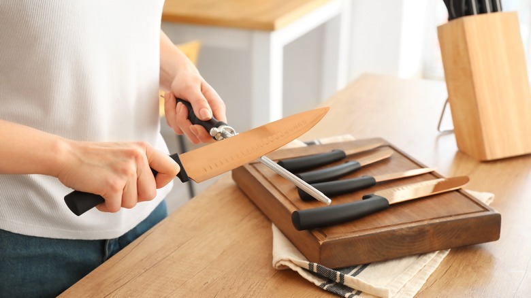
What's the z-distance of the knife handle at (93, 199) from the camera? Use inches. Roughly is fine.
Roughly 41 in.
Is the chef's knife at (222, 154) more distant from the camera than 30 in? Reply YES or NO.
YES.
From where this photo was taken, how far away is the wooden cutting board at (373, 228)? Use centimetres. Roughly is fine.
Roughly 114 cm.
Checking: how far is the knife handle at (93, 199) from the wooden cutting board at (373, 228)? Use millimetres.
Roughly 346 mm.
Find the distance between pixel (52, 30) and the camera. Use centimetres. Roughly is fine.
Roughly 114 cm.
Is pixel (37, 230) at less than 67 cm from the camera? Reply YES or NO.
NO.
